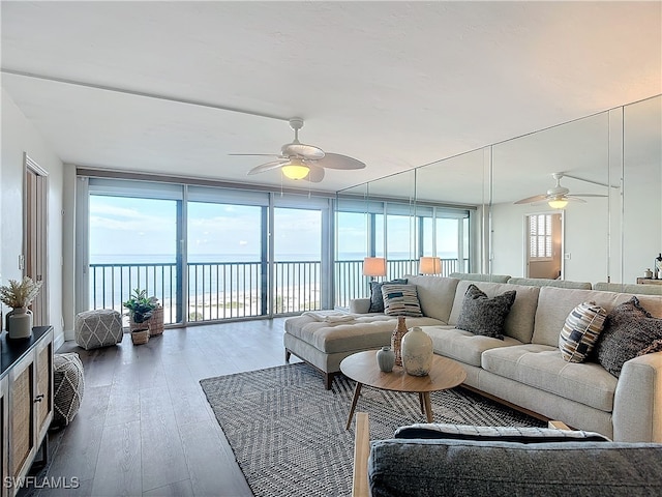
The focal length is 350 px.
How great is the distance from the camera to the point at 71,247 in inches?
184

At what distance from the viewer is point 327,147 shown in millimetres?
4012

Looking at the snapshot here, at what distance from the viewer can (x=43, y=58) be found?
212 centimetres

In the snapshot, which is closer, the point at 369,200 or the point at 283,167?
the point at 283,167

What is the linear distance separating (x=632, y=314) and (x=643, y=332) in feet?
0.58

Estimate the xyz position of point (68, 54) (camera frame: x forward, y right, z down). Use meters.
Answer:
(2.07, -1.54, -1.14)

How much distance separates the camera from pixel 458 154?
14.4 feet

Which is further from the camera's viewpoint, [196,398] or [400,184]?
[400,184]

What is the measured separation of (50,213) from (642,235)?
19.6 feet

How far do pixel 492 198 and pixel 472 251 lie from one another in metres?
0.89

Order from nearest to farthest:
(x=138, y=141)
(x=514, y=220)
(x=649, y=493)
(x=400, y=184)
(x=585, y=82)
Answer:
(x=649, y=493)
(x=585, y=82)
(x=138, y=141)
(x=514, y=220)
(x=400, y=184)

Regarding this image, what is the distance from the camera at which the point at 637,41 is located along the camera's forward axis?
76.7 inches

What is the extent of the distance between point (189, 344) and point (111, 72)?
3199 millimetres

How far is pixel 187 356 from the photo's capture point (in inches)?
154

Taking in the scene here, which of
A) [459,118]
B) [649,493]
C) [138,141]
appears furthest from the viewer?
[138,141]

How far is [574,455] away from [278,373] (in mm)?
3051

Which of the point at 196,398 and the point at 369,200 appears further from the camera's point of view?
the point at 369,200

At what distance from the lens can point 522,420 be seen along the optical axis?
242 centimetres

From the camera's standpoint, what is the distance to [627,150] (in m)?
3.12

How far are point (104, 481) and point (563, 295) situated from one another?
3282mm

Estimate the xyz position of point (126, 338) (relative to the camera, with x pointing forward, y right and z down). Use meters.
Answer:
(4.79, -2.78, 1.22)

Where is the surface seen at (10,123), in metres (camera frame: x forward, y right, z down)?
(2.66, -2.42, -0.94)

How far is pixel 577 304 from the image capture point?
267cm
